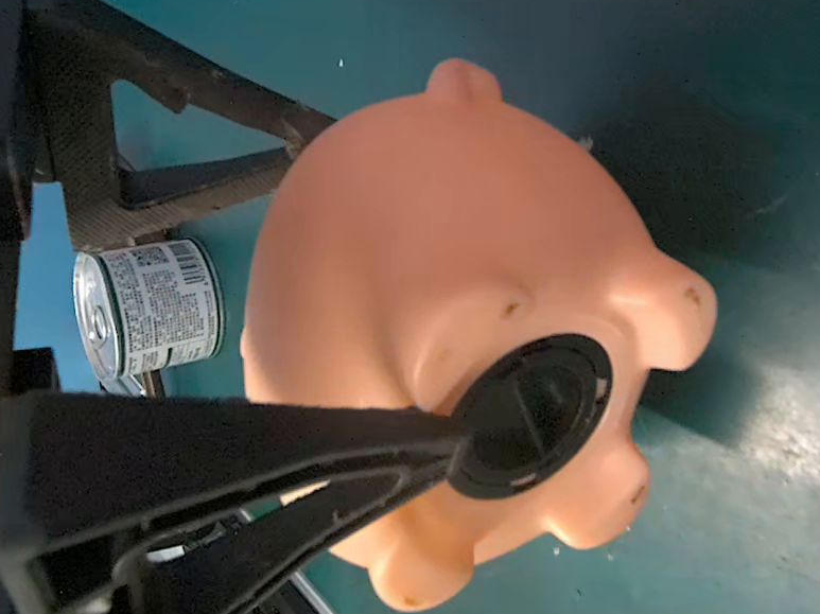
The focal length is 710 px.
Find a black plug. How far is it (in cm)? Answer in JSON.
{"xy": [533, 415], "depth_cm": 15.3}
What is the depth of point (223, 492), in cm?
11.9
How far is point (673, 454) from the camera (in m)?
0.21
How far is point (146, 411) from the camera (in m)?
0.12
